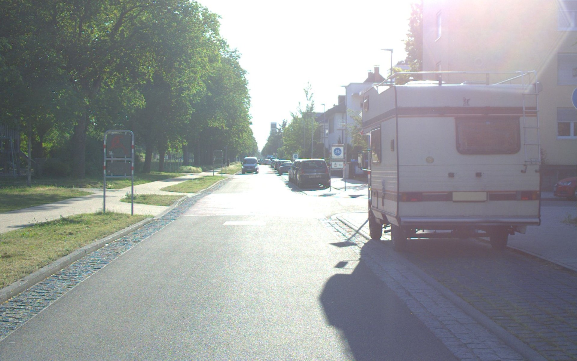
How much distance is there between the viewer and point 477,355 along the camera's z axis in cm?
839

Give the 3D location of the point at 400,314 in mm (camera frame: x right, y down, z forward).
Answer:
(1154, 1385, 10465)

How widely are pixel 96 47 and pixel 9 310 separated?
34.9 m

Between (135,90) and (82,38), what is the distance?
32.8ft

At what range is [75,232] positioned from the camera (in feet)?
65.3

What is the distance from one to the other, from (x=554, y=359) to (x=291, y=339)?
2.19 m

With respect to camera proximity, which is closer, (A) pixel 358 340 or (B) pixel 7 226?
(A) pixel 358 340

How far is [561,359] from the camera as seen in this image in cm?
813

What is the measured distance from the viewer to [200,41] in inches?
1923

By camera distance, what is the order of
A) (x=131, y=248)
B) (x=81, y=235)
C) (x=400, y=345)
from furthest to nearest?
(x=81, y=235) → (x=131, y=248) → (x=400, y=345)

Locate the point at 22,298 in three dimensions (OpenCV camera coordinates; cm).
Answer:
(-295, 134, 1147)

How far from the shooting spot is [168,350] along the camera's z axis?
8.32 meters

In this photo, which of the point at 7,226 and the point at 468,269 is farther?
the point at 7,226

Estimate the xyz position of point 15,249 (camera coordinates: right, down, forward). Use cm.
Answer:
(-422, 112, 1603)

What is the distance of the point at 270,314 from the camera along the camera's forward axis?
1015 cm

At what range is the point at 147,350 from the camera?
327 inches

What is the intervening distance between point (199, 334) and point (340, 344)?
1.24 meters

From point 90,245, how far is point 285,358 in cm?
978

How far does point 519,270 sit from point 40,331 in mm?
7186

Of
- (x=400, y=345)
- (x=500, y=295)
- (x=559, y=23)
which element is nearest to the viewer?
(x=400, y=345)

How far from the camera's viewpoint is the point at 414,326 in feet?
32.0

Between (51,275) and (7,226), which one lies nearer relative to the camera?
(51,275)

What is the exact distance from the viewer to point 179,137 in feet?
262
